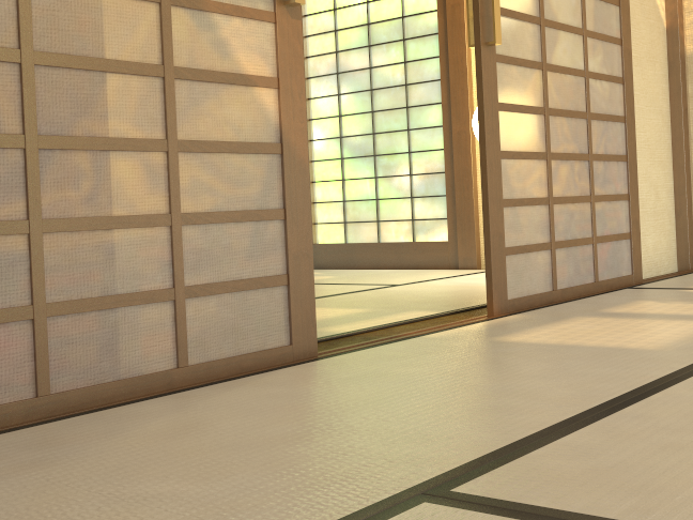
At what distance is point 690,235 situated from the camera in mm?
4983

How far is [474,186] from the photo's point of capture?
589cm

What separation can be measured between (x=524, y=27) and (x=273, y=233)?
1.59m

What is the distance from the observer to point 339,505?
1340 mm

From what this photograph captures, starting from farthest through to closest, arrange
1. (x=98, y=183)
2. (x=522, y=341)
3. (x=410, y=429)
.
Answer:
(x=522, y=341), (x=98, y=183), (x=410, y=429)

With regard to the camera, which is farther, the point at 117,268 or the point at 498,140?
the point at 498,140

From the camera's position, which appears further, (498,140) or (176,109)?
(498,140)

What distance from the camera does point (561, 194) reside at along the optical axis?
3841mm

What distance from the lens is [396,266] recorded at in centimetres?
638

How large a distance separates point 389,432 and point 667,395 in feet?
1.97

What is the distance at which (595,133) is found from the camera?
4078mm

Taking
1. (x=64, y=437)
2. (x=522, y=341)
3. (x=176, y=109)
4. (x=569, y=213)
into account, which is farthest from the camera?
(x=569, y=213)

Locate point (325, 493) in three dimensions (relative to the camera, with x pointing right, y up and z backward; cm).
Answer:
(-3, -34, -140)

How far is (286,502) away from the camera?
1372 millimetres

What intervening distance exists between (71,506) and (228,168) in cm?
121

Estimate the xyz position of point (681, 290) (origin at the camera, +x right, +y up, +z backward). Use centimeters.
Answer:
(142, -13, -393)

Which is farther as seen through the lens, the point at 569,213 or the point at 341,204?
the point at 341,204

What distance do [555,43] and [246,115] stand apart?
5.84ft

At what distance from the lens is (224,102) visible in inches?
97.2

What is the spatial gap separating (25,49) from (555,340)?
5.29 ft

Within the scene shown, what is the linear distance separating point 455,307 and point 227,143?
1.57 m

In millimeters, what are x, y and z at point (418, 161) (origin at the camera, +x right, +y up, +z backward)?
(478, 654, -6229)

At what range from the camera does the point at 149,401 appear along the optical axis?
219 centimetres
